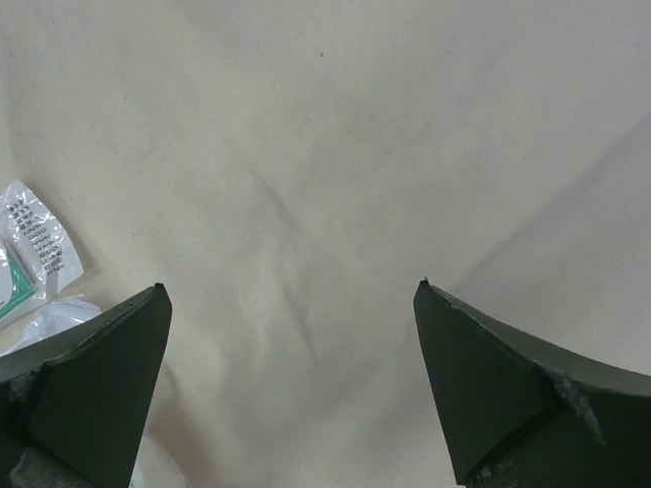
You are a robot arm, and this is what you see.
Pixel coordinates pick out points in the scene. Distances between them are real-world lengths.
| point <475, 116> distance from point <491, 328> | 16.4 cm. |
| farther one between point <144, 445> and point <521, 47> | Point <521, 47>. |
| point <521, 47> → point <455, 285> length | 13.1 cm. |
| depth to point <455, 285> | 23.7 cm. |
